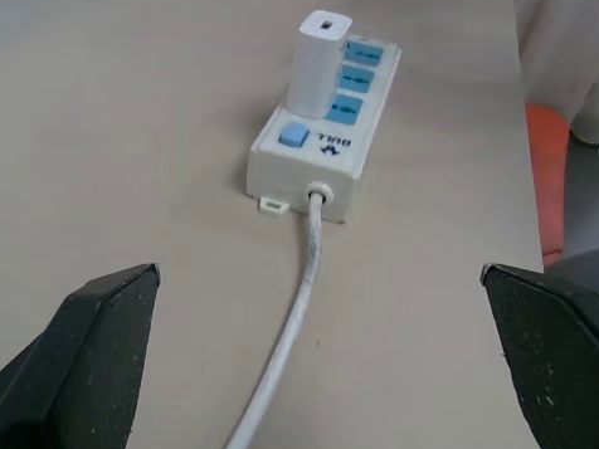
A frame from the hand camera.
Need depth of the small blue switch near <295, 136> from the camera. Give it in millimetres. 243 millimetres.
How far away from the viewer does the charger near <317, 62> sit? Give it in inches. 9.5 inches.
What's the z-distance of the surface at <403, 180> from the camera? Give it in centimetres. 30.3 centimetres.
